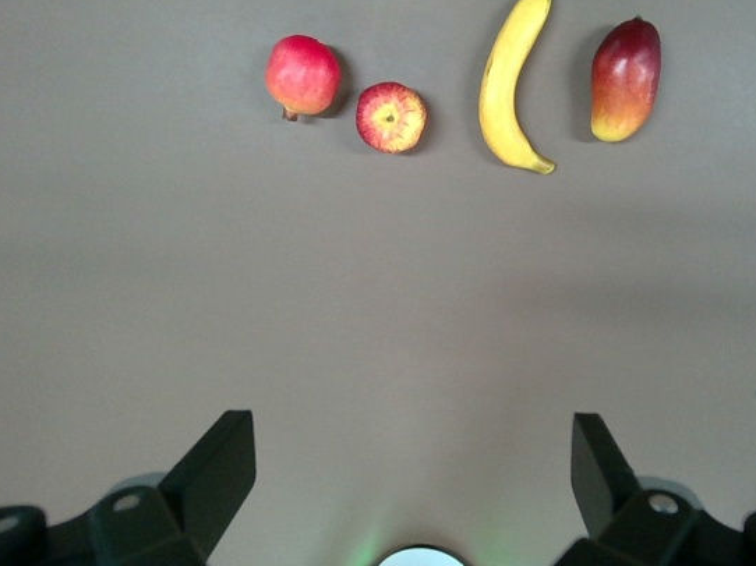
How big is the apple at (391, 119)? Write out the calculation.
Real size ≈ 7.1 cm
Edge pixels: (391, 81), (391, 152)
Size in pixels = 152 - 81 = 71 px
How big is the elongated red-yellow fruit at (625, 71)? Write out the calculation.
Real size ≈ 11.5 cm
Edge pixels: (624, 139), (627, 22)
Size in pixels = sqrt((627 - 624)^2 + (139 - 22)^2) = 117 px
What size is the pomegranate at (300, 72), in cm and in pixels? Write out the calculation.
Real size ≈ 7.9 cm
Edge pixels: (283, 38), (320, 111)
Size in pixels = sqrt((320 - 283)^2 + (111 - 38)^2) = 82 px
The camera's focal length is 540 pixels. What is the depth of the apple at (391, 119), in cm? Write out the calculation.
Distance = focal length * real size / size in pixels = 540 * 7.1 / 71 = 54.0 cm
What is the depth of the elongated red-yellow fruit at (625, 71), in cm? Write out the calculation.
Distance = focal length * real size / size in pixels = 540 * 11.5 / 117 = 53.1 cm
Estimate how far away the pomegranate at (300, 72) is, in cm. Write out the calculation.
Distance = focal length * real size / size in pixels = 540 * 7.9 / 82 = 52.0 cm
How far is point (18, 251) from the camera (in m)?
0.666
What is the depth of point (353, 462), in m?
0.695
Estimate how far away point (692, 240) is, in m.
0.612
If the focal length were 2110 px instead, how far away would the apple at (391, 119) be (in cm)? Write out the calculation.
Distance = focal length * real size / size in pixels = 2110 * 7.1 / 71 = 211.0 cm
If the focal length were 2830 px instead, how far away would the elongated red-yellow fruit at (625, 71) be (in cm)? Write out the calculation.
Distance = focal length * real size / size in pixels = 2830 * 11.5 / 117 = 278.2 cm
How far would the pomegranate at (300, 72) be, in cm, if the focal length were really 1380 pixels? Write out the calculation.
Distance = focal length * real size / size in pixels = 1380 * 7.9 / 82 = 133.0 cm
